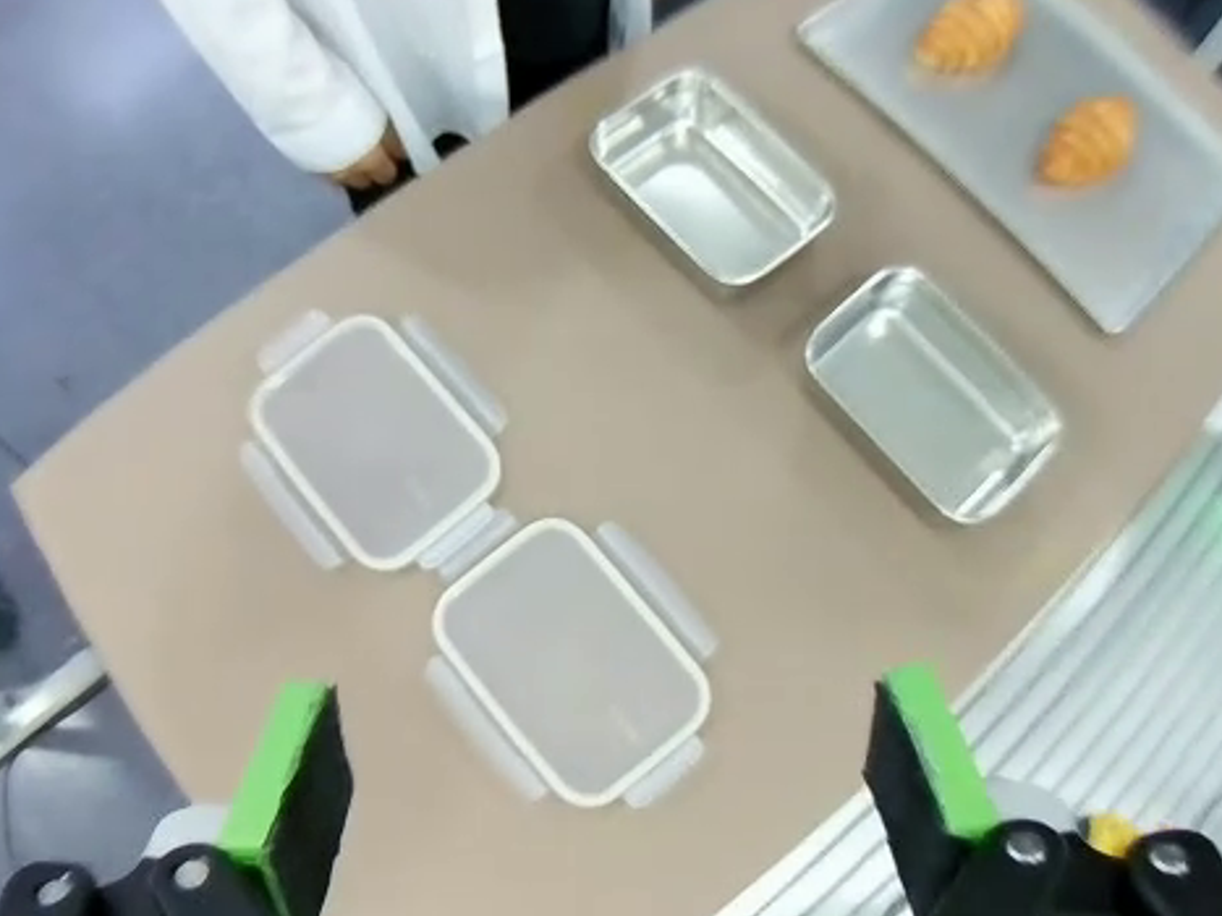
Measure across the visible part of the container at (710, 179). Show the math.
Physical size ≈ 18.0 cm
Edge pixels: (631, 103), (790, 254)
Apparent size = sqrt((790 - 631)^2 + (254 - 103)^2) = 219 px
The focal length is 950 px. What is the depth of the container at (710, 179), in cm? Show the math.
Depth = focal length * physical size / apparent size = 950 * 18.0 / 219 = 78.1 cm
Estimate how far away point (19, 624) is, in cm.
150.4
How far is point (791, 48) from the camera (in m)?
0.828
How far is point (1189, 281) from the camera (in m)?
0.768
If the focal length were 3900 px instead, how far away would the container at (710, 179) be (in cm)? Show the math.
Depth = focal length * physical size / apparent size = 3900 * 18.0 / 219 = 320.5 cm
